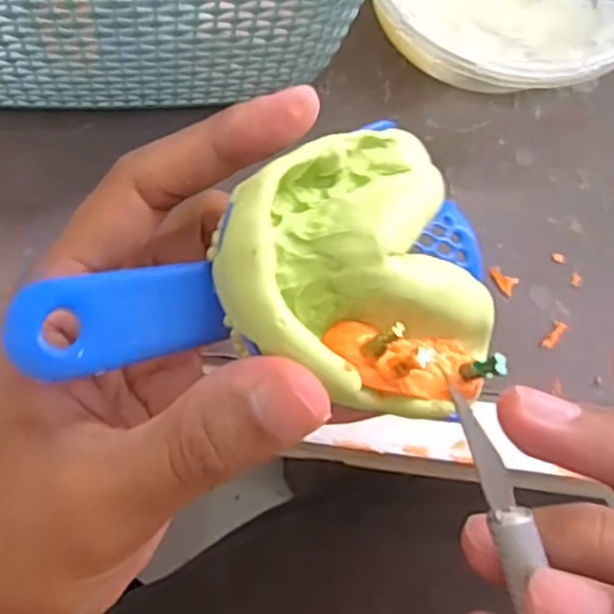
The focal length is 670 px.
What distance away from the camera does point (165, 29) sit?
0.18m

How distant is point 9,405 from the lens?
15.3cm

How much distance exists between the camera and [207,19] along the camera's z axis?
18.0cm

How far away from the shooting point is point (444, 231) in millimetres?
166

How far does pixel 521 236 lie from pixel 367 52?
89mm

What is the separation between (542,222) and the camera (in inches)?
10.07

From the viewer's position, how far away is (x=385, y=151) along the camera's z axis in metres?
0.17

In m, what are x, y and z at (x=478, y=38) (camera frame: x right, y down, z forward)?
(0.053, -0.090, 0.224)

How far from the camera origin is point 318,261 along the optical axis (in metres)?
0.14

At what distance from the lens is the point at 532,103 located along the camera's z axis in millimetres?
266

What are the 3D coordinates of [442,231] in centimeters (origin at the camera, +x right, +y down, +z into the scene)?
(3.0, -1.9, 16.6)

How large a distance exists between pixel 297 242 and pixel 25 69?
0.377 feet

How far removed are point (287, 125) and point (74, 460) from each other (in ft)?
0.28

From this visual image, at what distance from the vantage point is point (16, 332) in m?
0.14

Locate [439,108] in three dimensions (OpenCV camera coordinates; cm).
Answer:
(4.7, -7.7, 26.0)
